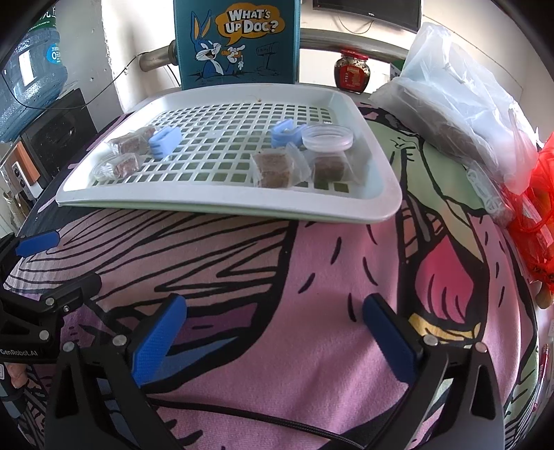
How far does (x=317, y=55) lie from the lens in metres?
0.403

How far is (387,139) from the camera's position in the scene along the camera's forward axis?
229 millimetres

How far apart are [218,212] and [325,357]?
0.315 feet

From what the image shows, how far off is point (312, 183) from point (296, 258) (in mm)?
59

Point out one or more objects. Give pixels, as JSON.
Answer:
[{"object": "clear round container", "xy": [327, 138]}]

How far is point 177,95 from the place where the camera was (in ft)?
0.880

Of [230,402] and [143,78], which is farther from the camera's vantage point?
[143,78]

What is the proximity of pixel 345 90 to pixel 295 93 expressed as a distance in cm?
21.7

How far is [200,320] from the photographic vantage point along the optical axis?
0.349 feet

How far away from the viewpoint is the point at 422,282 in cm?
11.5

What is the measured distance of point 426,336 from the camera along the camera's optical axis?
0.061m

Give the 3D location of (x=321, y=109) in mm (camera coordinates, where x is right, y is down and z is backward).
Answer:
(66, -174, -255)

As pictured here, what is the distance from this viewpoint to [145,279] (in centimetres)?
12.0

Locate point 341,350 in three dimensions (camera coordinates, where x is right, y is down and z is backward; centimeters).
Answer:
(3.5, 6.1, -9.5)

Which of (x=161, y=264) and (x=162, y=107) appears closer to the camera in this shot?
(x=161, y=264)

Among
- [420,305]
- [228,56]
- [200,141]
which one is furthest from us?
[228,56]

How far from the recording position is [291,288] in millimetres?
118
